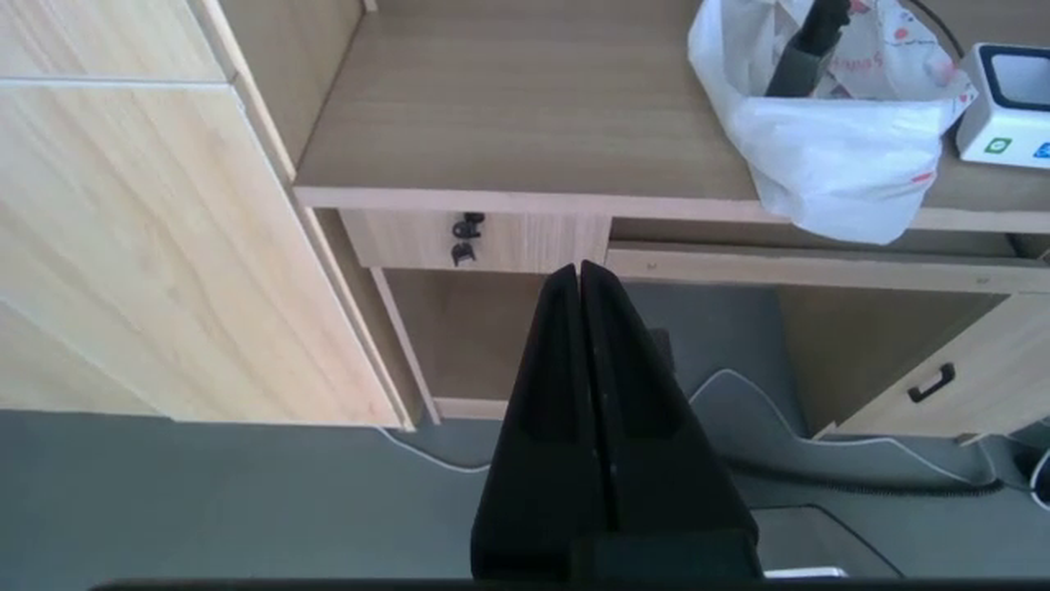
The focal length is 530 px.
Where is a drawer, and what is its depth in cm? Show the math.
Position in the image: (527, 243)
Opposite edges: (349, 238), (605, 245)
Span in the image = sqrt((605 - 349)**2 + (245 - 238)**2) = 256 px
Physical span ~ 29.8 cm
Depth = focal length * physical span / span in the image = 530 * 29.8 / 256 = 61.7 cm
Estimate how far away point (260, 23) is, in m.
0.47
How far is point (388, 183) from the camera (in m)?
0.54
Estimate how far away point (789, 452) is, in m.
1.12
